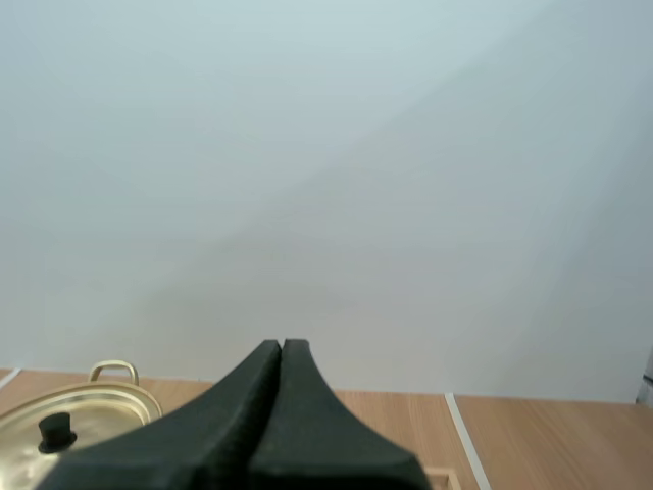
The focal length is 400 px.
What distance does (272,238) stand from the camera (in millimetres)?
487

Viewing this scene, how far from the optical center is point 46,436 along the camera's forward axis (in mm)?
331

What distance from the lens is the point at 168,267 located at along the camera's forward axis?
50.6cm

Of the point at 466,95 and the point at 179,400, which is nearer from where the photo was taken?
the point at 466,95

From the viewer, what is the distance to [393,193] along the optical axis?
46.5 centimetres

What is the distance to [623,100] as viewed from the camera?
1.405 feet

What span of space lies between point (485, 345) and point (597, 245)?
0.607ft

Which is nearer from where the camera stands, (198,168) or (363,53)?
(363,53)

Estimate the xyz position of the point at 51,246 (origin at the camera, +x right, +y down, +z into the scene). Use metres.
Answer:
(-0.356, -0.003, 0.502)

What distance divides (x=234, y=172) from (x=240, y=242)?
0.285ft

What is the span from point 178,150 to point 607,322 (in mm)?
579

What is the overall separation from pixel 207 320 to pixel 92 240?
0.579ft

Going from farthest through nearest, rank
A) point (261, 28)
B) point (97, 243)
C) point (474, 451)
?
point (97, 243)
point (474, 451)
point (261, 28)

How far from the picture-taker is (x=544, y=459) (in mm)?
445

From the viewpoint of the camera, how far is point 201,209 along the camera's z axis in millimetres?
478

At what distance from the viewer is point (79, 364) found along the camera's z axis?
55.8cm

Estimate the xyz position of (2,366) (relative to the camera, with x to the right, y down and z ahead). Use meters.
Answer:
(-0.471, 0.170, 0.566)

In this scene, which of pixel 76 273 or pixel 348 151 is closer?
pixel 348 151

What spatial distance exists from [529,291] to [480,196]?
14.3 centimetres

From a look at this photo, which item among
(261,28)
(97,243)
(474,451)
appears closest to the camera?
(261,28)

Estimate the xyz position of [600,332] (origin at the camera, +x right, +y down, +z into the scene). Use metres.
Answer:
(0.356, 0.109, 0.513)

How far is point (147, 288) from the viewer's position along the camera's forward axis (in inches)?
20.34

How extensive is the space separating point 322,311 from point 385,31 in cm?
33.4
